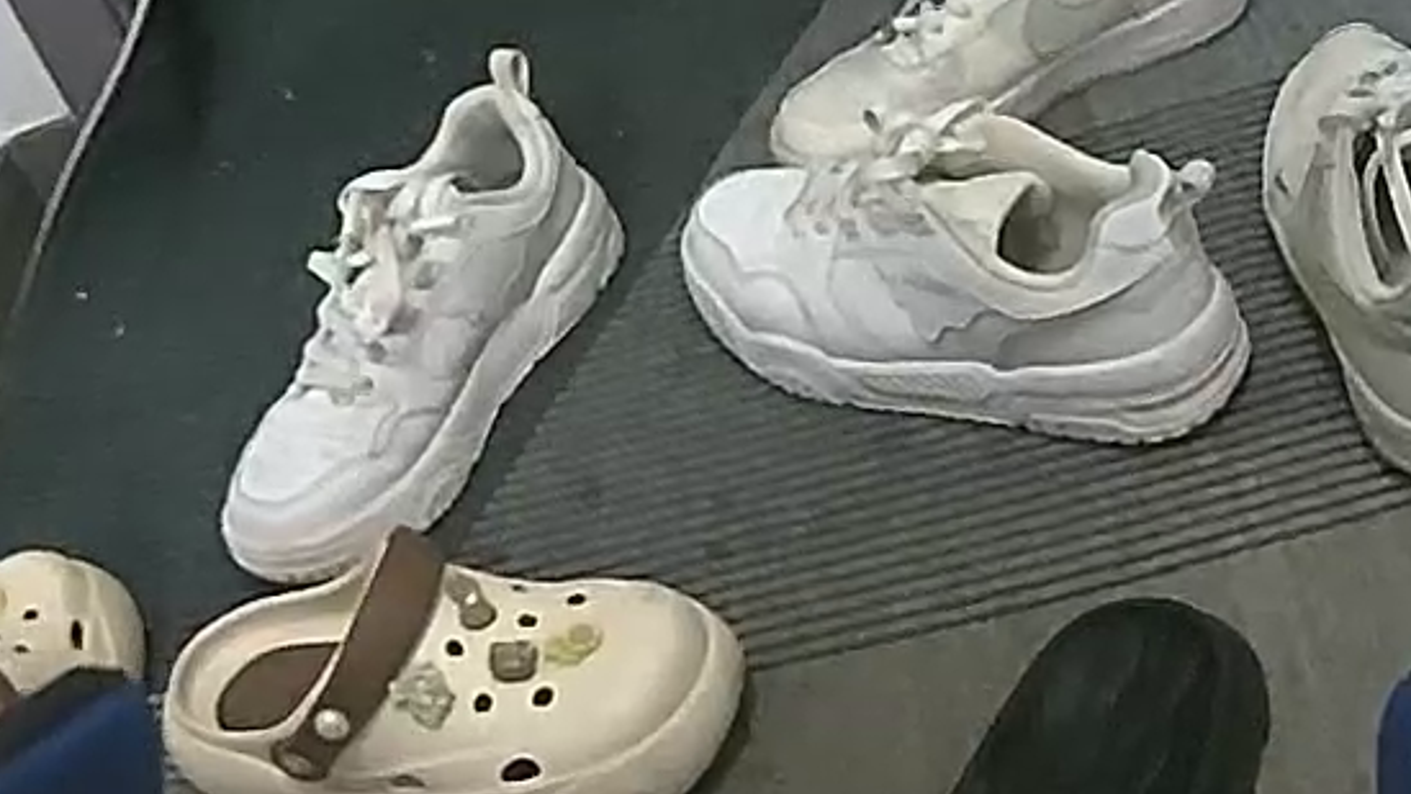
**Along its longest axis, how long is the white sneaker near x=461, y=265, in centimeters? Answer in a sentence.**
In the real world, the longest dimension of the white sneaker near x=461, y=265 is about 25.9 centimeters.

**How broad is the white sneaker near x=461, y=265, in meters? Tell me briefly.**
In reality, the white sneaker near x=461, y=265 is 0.114 meters wide.

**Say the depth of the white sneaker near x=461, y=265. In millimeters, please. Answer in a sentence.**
From the lens, the white sneaker near x=461, y=265 is about 894 millimeters away.

